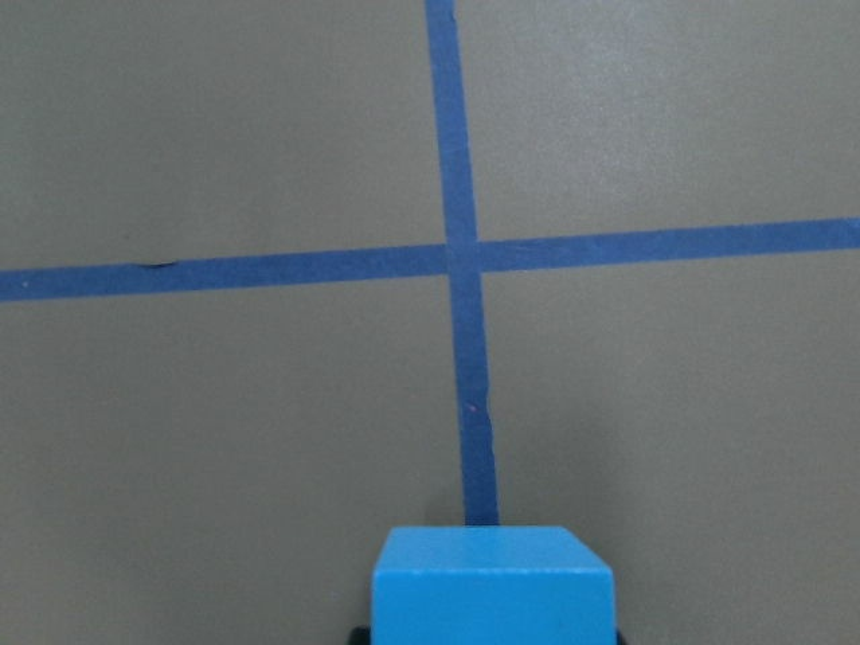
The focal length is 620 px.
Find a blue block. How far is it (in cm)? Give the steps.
Location: (464, 585)
Opposite edges: (374, 585), (613, 585)
Size in pixels = 613 − 374 = 239 px
Real size ≈ 4.7 cm
Distance from the camera = focal length × real size ÷ size in pixels = 620 × 4.7 ÷ 239 = 12.2 cm
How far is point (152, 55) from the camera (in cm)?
20.7
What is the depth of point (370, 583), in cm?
17.7
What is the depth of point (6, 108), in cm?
20.5
